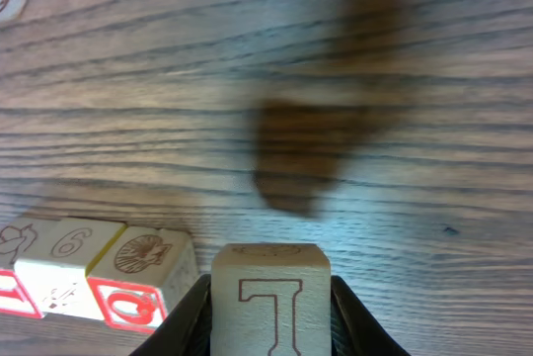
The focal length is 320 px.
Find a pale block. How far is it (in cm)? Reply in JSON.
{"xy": [269, 276], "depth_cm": 8.0}
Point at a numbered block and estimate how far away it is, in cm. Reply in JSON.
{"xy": [52, 267], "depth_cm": 11.9}
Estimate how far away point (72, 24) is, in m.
0.099
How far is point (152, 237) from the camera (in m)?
0.133
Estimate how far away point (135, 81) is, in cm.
10.5
